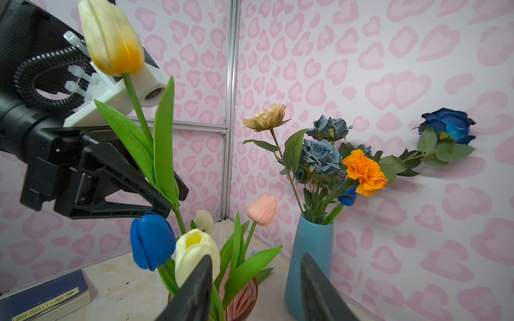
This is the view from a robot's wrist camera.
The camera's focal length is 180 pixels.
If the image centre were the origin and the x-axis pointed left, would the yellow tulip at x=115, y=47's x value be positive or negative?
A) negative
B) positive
B

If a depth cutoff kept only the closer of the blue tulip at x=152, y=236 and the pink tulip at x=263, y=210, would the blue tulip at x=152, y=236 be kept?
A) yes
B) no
A

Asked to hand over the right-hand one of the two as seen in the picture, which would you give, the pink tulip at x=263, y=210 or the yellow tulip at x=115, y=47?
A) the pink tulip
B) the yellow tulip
A

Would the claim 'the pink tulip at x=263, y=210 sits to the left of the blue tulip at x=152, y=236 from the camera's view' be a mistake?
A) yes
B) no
A

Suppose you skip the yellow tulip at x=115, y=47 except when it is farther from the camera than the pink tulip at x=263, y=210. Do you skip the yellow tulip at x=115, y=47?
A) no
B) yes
B

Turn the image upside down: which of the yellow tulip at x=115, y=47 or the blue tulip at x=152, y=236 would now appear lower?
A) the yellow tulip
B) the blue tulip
A

